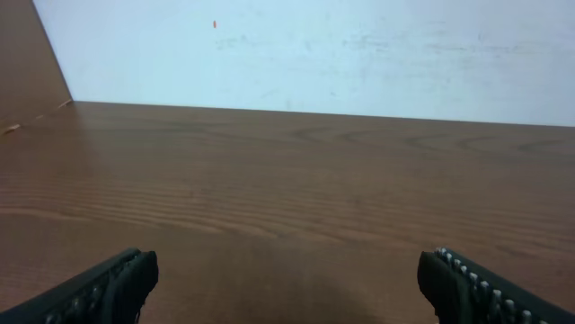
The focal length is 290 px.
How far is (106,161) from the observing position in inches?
17.68

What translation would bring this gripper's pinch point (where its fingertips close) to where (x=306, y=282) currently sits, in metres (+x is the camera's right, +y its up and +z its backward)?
(0.017, -0.081, -0.183)

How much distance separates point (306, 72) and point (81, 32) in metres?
0.46

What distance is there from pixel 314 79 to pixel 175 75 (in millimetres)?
288

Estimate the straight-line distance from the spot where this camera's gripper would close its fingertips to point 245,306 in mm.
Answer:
191

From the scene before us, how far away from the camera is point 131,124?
1.836 ft

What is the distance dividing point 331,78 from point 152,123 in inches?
14.16

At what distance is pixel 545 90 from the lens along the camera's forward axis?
549mm

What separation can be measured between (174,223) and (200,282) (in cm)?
9.2

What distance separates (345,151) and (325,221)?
0.565 feet

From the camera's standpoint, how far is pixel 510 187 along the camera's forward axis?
0.41 m

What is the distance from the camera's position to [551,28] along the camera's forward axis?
0.50m

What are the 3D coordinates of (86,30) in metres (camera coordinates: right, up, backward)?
(-0.403, 0.262, -0.573)

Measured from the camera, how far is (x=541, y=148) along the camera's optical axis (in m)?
0.51

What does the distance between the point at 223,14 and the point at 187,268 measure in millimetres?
449

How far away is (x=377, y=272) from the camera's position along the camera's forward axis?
290 millimetres

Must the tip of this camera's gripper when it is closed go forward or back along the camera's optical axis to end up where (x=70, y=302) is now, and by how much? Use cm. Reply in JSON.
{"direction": "back", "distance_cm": 3.2}

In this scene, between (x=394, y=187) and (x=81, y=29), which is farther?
(x=81, y=29)

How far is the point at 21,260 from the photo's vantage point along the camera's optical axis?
0.29 meters

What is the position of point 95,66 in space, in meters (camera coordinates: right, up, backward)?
(-0.409, 0.202, -0.609)

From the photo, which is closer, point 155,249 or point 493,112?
point 155,249

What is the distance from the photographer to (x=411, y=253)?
31.0 centimetres

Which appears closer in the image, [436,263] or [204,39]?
[436,263]

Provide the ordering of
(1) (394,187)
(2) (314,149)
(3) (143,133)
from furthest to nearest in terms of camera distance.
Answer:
1. (3) (143,133)
2. (2) (314,149)
3. (1) (394,187)

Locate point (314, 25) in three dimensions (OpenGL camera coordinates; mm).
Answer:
(46, 248, -528)

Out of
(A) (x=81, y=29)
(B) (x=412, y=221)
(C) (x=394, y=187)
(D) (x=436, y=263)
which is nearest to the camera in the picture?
(D) (x=436, y=263)

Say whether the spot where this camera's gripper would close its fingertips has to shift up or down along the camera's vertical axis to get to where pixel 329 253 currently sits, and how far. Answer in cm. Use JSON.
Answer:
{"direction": "down", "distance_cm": 6.2}
